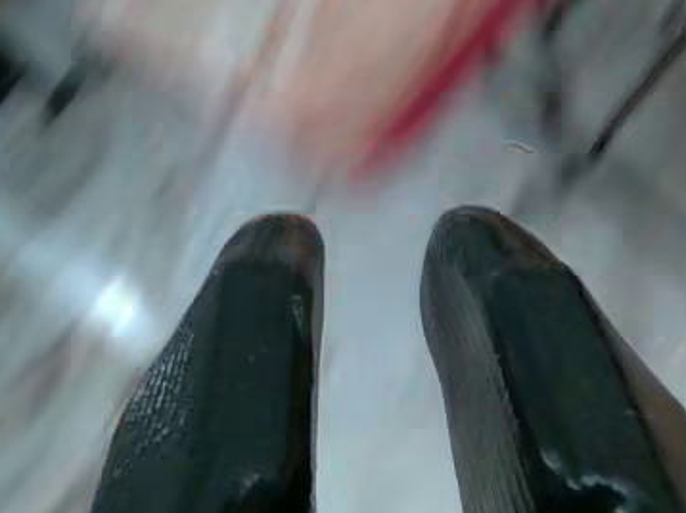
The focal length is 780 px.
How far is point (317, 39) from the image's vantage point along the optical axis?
1.175 ft

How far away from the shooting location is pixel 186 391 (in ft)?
0.215

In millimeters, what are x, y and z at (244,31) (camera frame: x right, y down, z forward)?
(-56, -128, 436)

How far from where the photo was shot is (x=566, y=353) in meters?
0.067

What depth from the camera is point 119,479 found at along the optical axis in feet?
0.205

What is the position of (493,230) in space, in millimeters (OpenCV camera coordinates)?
(17, -3, 89)

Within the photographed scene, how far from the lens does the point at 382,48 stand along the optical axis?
31.5cm

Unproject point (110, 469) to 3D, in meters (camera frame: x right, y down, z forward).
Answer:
(-0.019, 0.017, 0.064)

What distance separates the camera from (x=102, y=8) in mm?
651

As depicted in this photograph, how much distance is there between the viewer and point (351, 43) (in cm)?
34.0

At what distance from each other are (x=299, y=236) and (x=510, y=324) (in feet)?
0.095

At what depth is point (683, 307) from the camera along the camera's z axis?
98.4cm

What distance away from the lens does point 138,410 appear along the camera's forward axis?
6.8 cm
